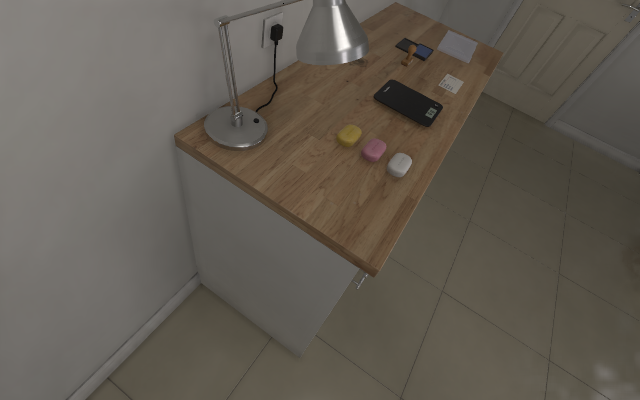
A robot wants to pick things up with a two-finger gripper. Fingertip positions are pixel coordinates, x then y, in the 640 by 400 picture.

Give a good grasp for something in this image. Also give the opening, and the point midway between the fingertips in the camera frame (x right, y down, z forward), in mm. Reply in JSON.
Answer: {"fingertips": [[337, 132], [358, 144]], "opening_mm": 75, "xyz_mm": [83, -182, 979]}

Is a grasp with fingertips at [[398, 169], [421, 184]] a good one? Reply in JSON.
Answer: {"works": false, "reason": "finger_hits_object"}

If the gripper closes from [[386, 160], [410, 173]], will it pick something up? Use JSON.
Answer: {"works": true}

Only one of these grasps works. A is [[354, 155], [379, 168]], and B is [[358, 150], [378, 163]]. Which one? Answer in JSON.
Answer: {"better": "B", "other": "slips"}

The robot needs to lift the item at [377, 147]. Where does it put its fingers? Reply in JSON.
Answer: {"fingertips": [[362, 146], [383, 159]]}

